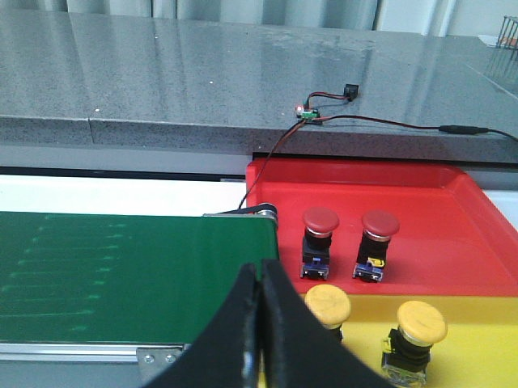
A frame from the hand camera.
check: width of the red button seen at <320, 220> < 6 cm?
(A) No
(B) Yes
(B) Yes
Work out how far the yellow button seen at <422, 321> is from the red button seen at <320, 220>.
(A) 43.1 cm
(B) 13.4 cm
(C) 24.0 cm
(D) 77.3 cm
(B) 13.4 cm
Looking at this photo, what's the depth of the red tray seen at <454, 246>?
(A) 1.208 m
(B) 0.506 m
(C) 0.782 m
(B) 0.506 m
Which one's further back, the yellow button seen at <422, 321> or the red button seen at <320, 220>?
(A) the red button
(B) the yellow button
(A) the red button
